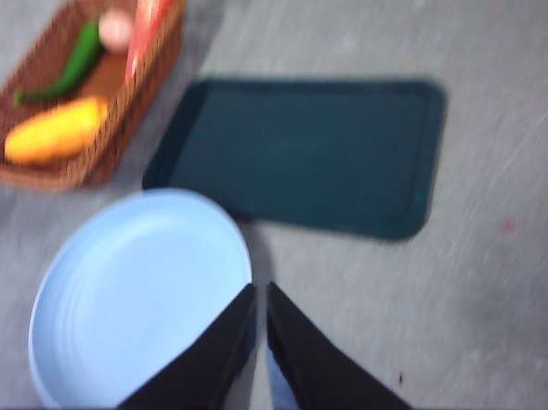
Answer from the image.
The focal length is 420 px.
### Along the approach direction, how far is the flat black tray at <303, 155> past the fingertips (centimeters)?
26.1 cm

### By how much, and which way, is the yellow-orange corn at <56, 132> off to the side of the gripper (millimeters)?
210 mm to the left

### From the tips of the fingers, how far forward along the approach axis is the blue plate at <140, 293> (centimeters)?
20.5 cm

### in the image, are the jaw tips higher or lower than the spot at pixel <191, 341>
Higher

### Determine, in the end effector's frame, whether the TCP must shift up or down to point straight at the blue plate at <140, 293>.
Down

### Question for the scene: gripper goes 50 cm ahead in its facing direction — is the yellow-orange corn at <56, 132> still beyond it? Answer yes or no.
No

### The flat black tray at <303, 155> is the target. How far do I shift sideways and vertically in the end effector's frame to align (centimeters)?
4.0 cm to the right; 3.2 cm down

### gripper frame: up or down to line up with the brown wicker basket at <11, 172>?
Down

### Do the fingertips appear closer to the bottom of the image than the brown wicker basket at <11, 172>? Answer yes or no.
Yes

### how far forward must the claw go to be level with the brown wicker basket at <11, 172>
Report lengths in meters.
0.278 m

